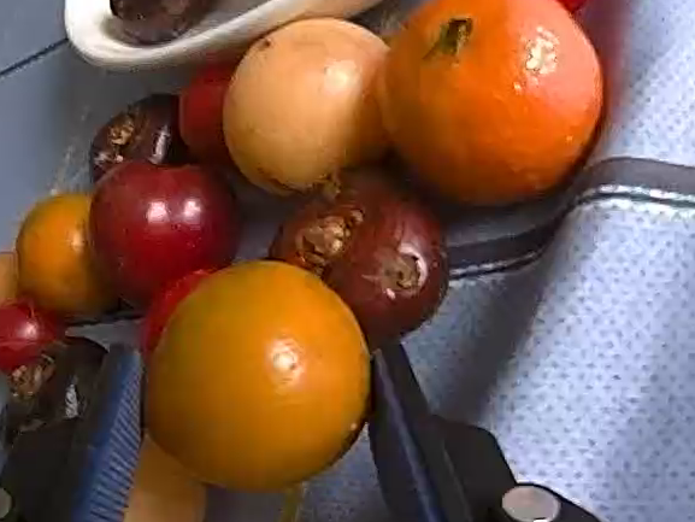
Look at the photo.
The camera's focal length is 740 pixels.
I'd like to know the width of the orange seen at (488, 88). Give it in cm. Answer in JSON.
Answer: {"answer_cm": 4.2}
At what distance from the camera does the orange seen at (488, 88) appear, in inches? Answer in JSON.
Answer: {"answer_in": 5.0}
